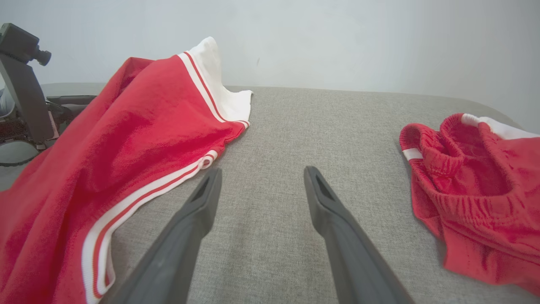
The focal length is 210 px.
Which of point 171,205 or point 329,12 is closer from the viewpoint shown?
point 171,205

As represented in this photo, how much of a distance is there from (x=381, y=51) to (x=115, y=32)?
24.94 inches

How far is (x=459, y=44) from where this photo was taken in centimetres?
35.9

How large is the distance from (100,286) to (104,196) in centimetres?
6.6

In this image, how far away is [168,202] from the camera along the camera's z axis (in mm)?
173

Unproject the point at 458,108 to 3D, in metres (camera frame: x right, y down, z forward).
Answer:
(0.271, -0.086, 0.292)

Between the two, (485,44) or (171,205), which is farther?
(485,44)

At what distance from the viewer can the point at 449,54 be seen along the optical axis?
37.2 centimetres

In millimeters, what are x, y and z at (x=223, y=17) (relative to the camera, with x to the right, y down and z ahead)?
(-101, -321, 438)

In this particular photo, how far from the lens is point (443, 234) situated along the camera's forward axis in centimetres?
13.8

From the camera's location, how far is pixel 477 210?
0.393 ft

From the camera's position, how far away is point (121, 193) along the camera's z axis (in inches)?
6.60

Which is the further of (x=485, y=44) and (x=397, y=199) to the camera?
(x=485, y=44)

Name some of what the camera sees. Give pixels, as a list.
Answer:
- garment (127,127)

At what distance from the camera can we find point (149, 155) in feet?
0.580

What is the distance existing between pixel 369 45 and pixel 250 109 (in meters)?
0.302

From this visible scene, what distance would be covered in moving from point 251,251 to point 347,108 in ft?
0.760

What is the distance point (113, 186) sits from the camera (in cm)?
16.2
